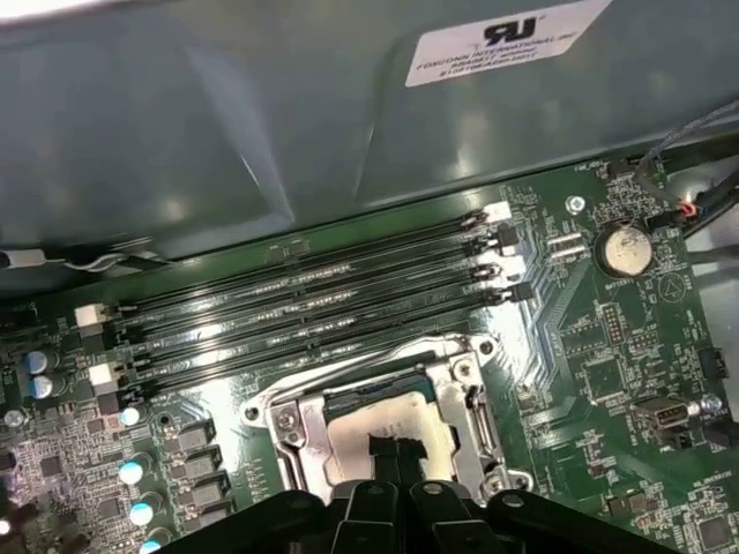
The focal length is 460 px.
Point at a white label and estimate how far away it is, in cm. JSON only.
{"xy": [497, 43], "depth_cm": 7.3}
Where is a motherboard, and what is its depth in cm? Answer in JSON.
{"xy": [535, 297], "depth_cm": 18.9}
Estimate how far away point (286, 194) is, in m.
0.13
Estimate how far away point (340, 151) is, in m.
0.11
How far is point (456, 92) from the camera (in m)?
0.09
